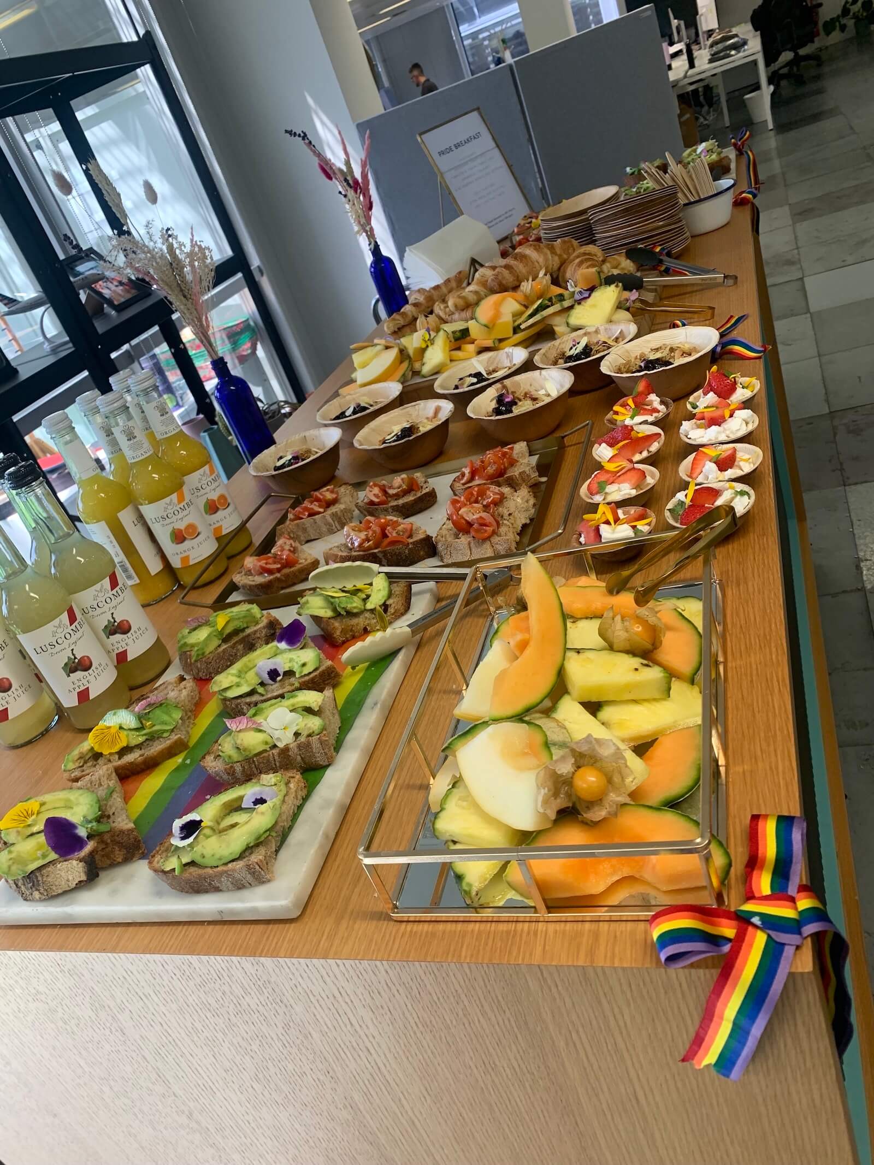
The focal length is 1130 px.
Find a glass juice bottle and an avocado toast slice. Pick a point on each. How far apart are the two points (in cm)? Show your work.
Glass juice bottle: pixel (166, 501), depth ~ 113.9 cm
Avocado toast slice: pixel (231, 837), depth ~ 77.9 cm
Gap across the image ~ 29.0 cm
Depth gap = 113.9 - 77.9 = 36.0 cm
Distance = sqrt(gap across the image**2 + depth gap**2) = sqrt(29.0**2 + 36.0**2) = 46.2 cm
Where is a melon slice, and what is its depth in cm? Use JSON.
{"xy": [616, 868], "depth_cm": 63.9}
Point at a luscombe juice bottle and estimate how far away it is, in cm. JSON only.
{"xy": [113, 518], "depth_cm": 112.7}
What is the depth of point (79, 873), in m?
0.825
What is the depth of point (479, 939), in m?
0.678
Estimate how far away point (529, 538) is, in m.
1.040
